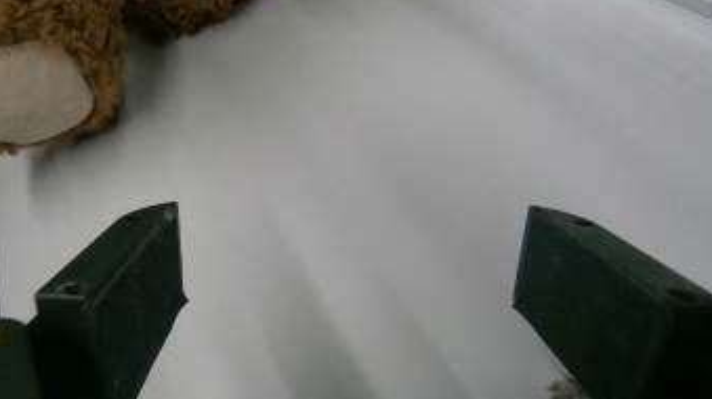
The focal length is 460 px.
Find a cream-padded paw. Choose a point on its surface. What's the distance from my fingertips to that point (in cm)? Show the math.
Where the fingertips would meet: at (340, 221), depth ≈ 11.2 cm
Cream-padded paw: at (28, 91), depth ≈ 18.1 cm
Forward = object depth − fingertip depth = 18.1 − 11.2 = 6.9 cm
Right of the fingertips ≈ -11.9 cm
Down from the fingertips ≈ -4.8 cm
Straight-line distance = √(forward² + right² + down²) = √(6.9² + (-11.9)² + (-4.8)²) = 14.6 cm
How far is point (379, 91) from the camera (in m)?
0.20
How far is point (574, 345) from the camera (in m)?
0.08
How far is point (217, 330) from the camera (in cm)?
15.2
